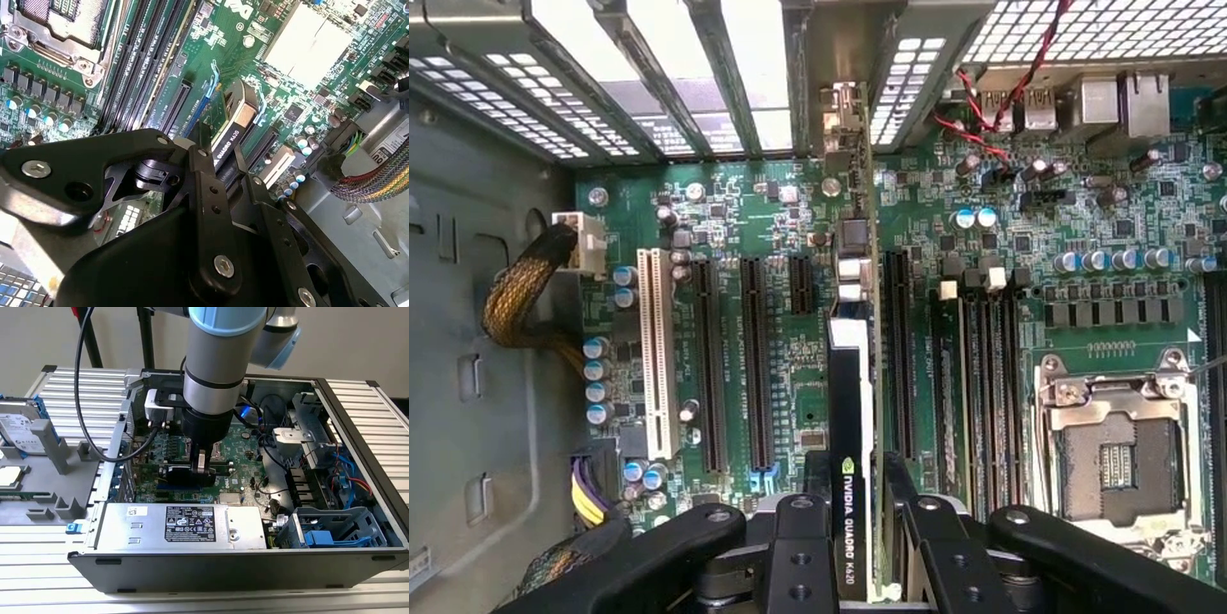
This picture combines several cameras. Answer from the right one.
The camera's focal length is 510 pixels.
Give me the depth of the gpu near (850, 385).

Its depth is about 0.141m.

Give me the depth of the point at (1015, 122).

Its depth is about 0.207m.

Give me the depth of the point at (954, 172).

Its depth is about 0.216m.

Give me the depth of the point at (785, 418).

Its depth is about 0.217m.

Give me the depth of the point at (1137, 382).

Its depth is about 0.220m.

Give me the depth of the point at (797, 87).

Its depth is about 0.153m.

